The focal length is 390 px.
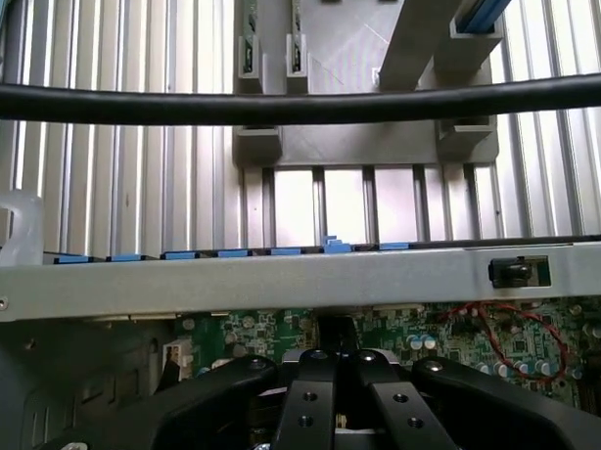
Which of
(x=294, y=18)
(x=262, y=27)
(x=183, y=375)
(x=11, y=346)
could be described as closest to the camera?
(x=11, y=346)

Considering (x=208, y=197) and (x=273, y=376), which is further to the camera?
(x=208, y=197)

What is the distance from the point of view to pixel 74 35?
31.9 centimetres

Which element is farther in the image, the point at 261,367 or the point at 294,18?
the point at 294,18

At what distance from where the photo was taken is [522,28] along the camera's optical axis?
32.1 centimetres

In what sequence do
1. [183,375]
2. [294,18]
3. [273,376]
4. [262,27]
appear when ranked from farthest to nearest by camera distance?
[262,27] > [294,18] > [183,375] > [273,376]

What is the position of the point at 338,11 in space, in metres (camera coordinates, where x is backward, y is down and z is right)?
(-0.317, -0.177, 0.031)

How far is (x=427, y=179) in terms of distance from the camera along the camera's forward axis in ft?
0.996

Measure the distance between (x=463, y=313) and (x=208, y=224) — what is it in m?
0.194

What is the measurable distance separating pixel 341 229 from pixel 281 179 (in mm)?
61

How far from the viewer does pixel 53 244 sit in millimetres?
292

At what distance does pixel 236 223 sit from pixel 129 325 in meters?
0.108

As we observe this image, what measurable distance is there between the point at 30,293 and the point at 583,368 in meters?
0.319

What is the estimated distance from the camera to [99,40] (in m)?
0.318

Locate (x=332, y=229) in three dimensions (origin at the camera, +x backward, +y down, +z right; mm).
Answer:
(-297, 3, 25)

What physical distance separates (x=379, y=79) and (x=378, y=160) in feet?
0.213

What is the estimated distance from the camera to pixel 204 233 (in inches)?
11.64

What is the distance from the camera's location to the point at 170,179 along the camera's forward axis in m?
0.303

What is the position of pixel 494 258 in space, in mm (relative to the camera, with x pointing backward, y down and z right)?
(-123, 11, 63)

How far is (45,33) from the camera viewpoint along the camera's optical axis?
0.319 metres

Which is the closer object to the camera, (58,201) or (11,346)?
(11,346)

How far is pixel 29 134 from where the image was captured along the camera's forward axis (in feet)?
1.011

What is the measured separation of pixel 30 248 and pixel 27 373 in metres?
0.047
